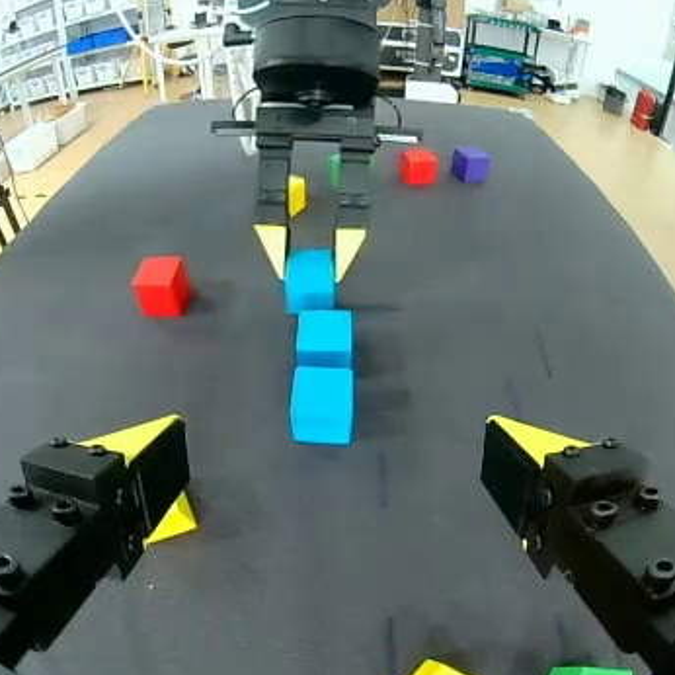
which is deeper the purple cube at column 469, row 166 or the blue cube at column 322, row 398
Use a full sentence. Of the two, the purple cube at column 469, row 166 and the blue cube at column 322, row 398, the farther is the purple cube.
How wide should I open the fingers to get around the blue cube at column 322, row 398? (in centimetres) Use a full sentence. To grasp the blue cube at column 322, row 398, the gripper must open about 2.9 cm.
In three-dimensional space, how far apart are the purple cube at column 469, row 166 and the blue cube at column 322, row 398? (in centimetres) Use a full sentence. The purple cube at column 469, row 166 and the blue cube at column 322, row 398 sit about 32.2 cm from each other.
